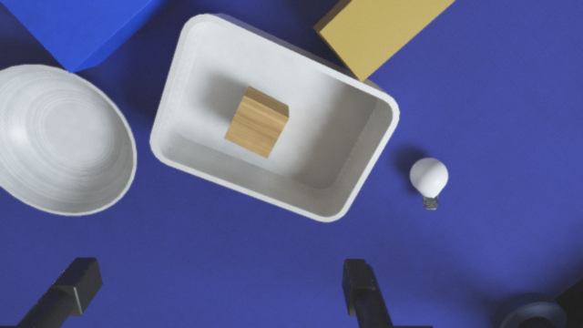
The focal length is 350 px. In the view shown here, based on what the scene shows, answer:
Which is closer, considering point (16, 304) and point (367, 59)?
point (367, 59)

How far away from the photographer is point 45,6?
0.926 ft

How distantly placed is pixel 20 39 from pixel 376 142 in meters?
0.355

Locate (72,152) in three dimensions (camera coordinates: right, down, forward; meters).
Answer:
(-0.237, -0.012, 0.384)

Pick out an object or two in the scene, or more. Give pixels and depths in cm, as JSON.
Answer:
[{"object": "bulb", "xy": [429, 180], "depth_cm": 36.8}, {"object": "cube", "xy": [258, 122], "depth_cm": 32.7}, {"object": "bowl", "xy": [62, 141], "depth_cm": 37.9}, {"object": "block", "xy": [374, 29], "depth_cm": 27.5}, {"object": "bin", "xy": [312, 137], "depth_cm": 38.2}]

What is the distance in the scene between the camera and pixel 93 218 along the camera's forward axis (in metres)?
0.422

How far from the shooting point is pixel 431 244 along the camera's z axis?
446mm

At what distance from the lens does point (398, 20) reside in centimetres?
27.2

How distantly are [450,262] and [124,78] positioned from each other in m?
0.442

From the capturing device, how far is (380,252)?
0.449 metres

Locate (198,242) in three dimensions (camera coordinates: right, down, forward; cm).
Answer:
(-11.6, 9.7, 43.8)

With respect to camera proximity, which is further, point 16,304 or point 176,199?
point 16,304

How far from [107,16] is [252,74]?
0.133m

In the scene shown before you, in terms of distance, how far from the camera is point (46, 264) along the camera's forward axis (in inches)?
17.63

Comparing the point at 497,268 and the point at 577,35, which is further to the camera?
the point at 497,268

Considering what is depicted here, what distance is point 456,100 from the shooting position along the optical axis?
372mm

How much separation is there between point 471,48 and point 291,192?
23.0 centimetres

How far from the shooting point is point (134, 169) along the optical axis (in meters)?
0.350
